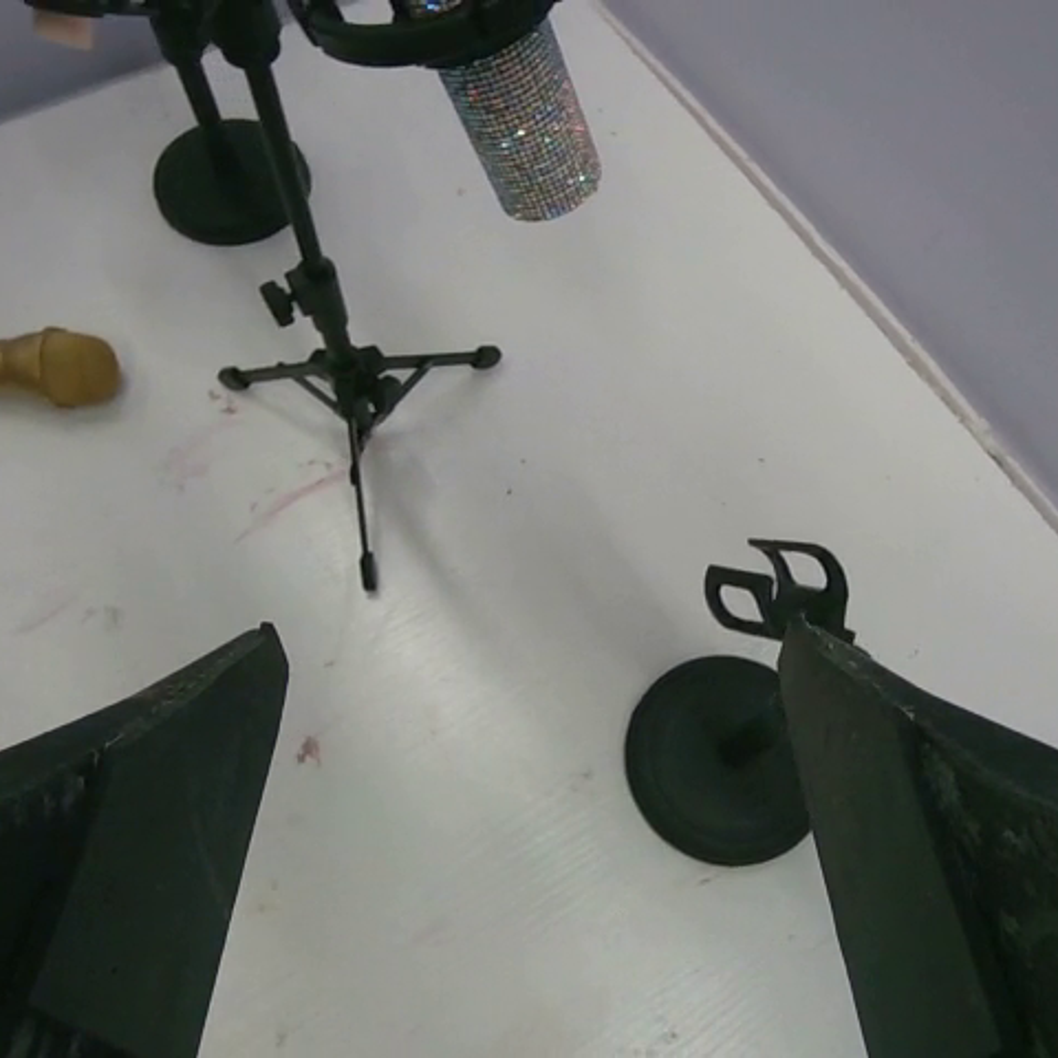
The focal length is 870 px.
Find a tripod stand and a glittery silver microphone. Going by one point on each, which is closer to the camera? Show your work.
Tripod stand: at (364, 391), depth ≈ 48.7 cm
Glittery silver microphone: at (514, 98), depth ≈ 26.7 cm
Compare the depths: 26.7 < 48.7
Answer: glittery silver microphone
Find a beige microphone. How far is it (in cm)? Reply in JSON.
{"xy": [65, 364], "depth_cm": 51.8}
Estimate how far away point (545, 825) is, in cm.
47.1
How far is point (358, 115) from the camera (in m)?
0.67
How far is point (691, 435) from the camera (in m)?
0.57
